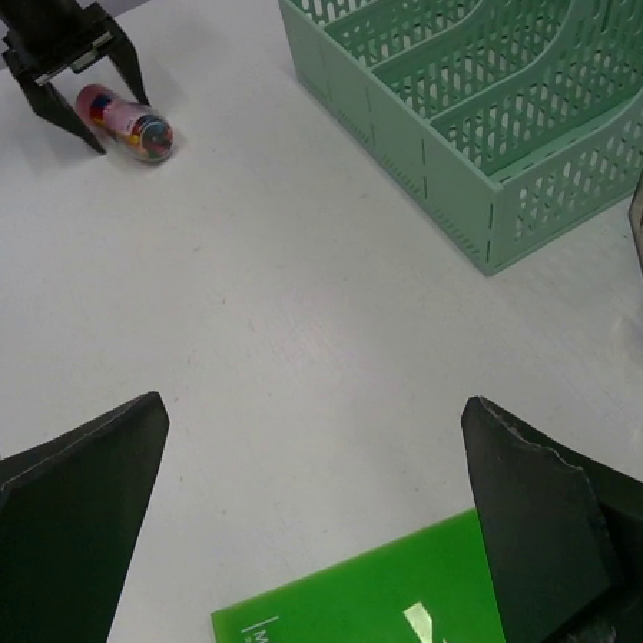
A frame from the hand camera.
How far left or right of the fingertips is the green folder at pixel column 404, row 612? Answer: right by 44 millimeters
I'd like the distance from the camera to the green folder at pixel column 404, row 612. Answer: approx. 311 millimeters
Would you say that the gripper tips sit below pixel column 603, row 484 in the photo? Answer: no
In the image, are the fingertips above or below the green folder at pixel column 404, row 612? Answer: above
